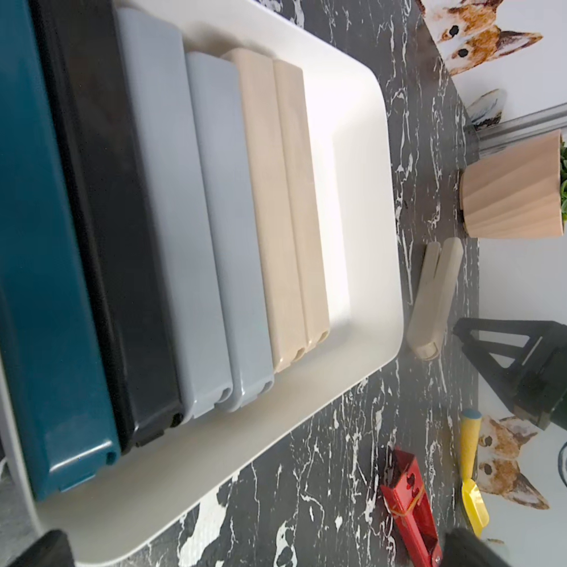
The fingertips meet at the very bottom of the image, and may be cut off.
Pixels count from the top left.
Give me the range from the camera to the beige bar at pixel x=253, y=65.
around 16.4 cm
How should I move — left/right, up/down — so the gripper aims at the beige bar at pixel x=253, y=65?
left 0.2 cm, up 11.1 cm
